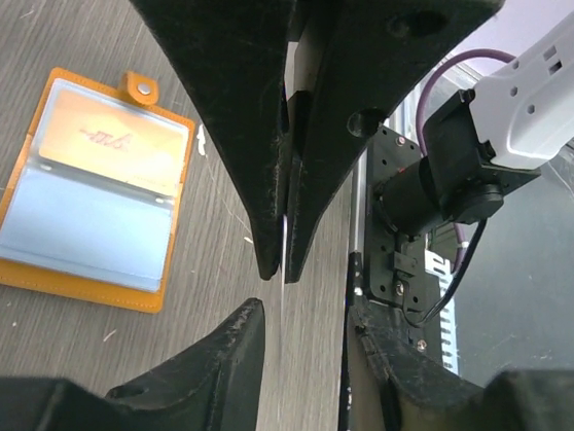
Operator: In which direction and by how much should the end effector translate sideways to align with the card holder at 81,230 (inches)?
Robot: 5.5 in left
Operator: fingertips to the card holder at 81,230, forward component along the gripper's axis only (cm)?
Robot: 10.5 cm
